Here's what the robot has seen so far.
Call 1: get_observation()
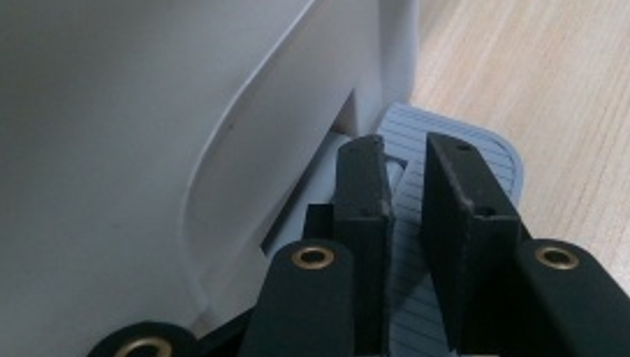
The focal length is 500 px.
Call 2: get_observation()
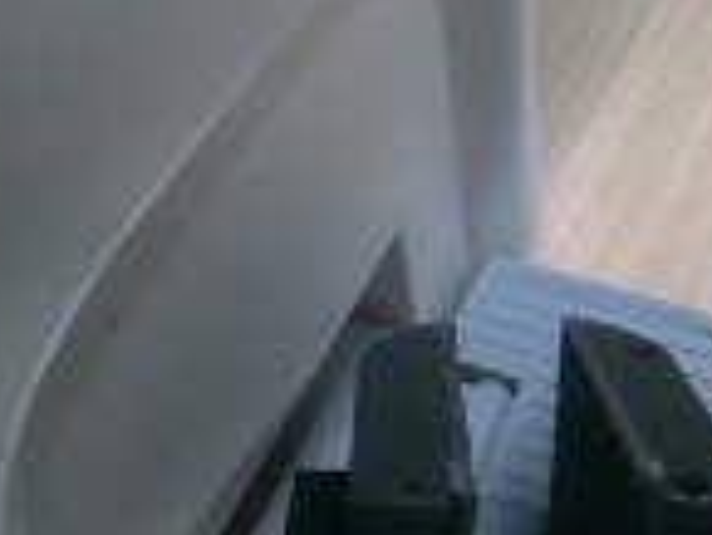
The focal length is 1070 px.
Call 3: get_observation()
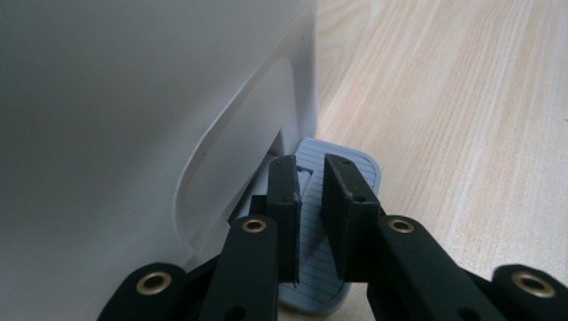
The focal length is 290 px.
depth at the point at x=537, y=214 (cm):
10.9
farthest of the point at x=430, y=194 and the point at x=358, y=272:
point at x=430, y=194
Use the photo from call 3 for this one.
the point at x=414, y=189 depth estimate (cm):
12.4
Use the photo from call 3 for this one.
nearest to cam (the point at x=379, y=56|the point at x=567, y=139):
point at x=567, y=139
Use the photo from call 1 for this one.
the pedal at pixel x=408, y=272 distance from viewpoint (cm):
9.8
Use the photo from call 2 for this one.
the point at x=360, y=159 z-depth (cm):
8.8
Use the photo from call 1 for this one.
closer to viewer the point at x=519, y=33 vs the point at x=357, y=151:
point at x=357, y=151
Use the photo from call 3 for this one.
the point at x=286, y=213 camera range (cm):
7.3
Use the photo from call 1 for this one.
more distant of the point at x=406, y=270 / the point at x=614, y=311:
point at x=406, y=270
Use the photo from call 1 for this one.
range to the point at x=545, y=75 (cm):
14.3
